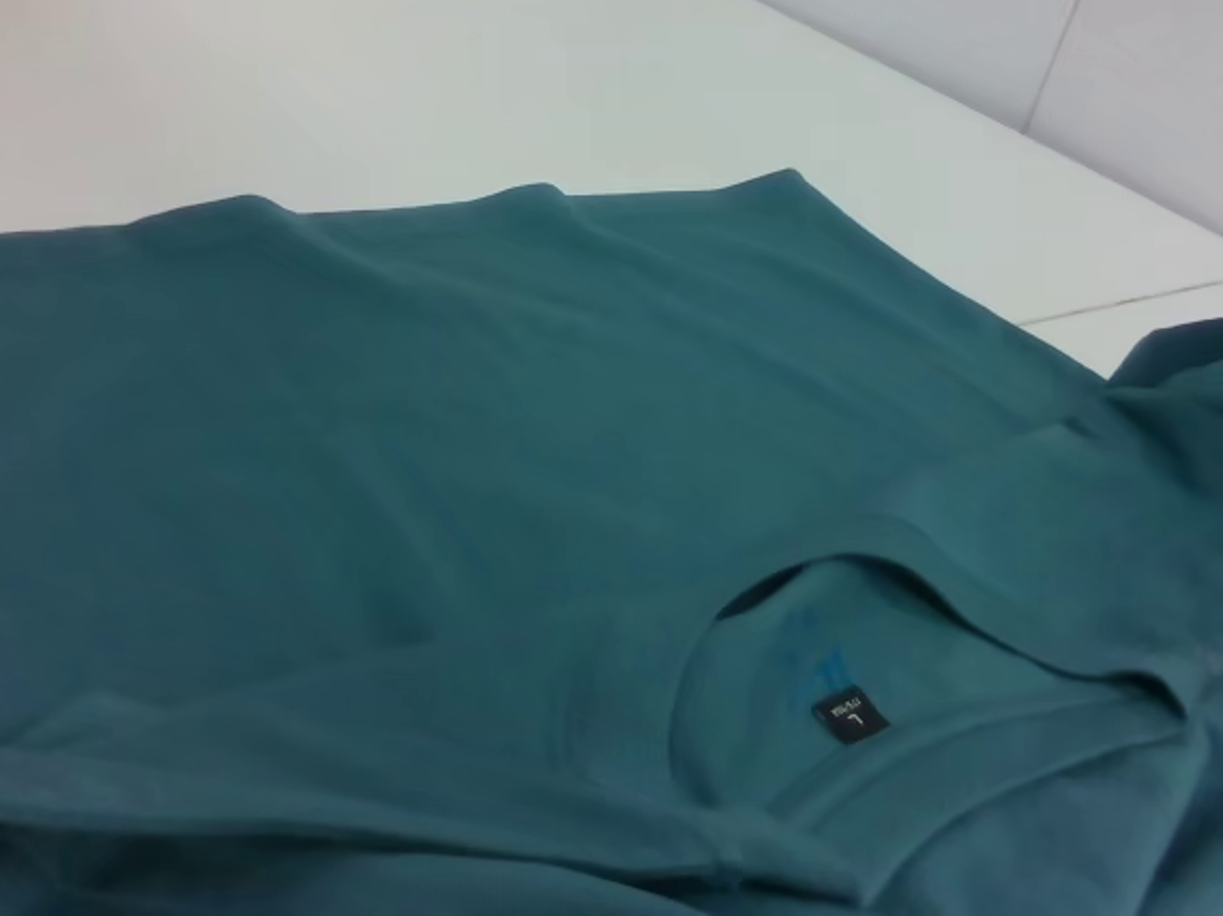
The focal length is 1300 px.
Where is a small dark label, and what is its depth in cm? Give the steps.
Location: (848, 713)
Edges: (832, 695), (866, 736)
Span in the image = √((866 - 832)² + (736 - 695)²) = 53 px
Physical span ≈ 1.4 cm
Depth = focal length · physical span / span in the image = 1300 · 1.4 / 53 = 34.3 cm
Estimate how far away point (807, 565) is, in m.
0.404
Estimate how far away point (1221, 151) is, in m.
0.803
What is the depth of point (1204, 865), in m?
0.331
